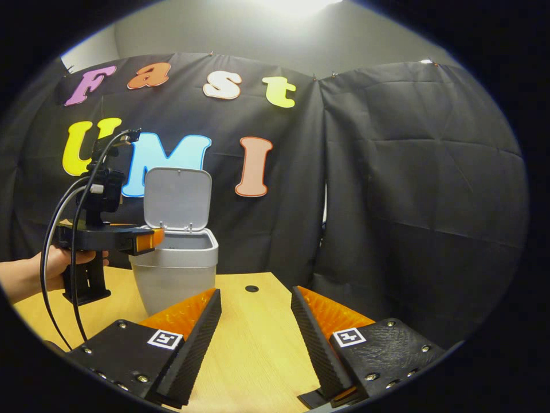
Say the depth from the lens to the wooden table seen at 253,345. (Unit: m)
0.320
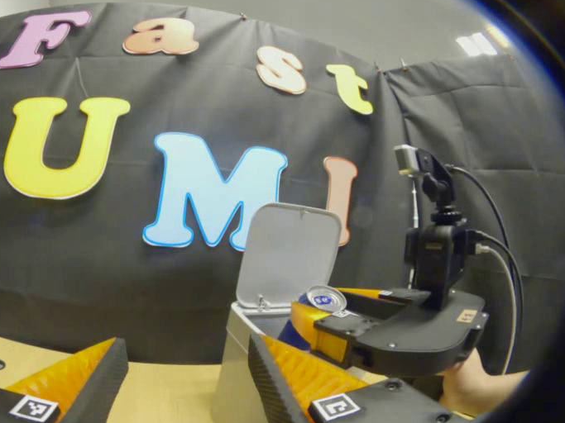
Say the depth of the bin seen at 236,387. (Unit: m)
0.359
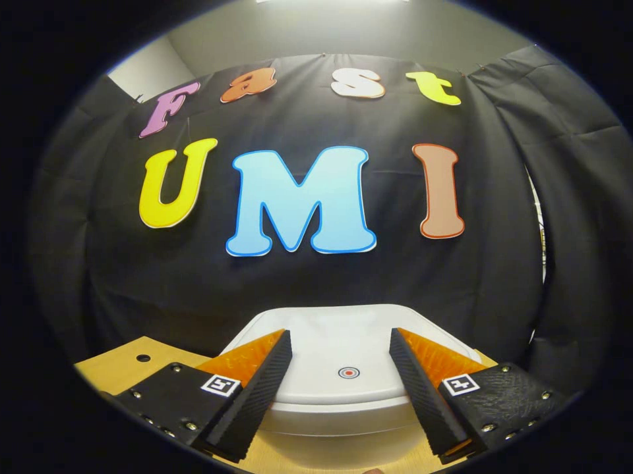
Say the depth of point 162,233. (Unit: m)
0.487
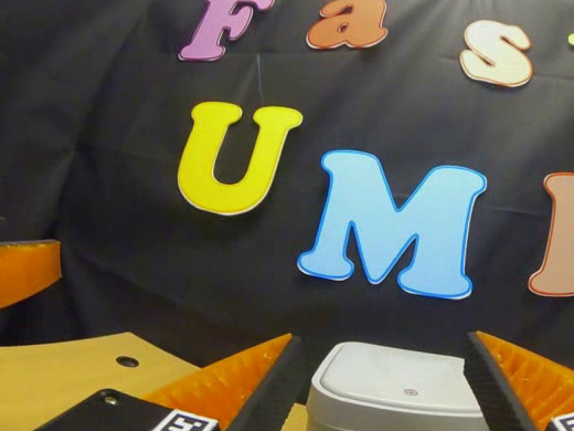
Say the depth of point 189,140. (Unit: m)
0.847
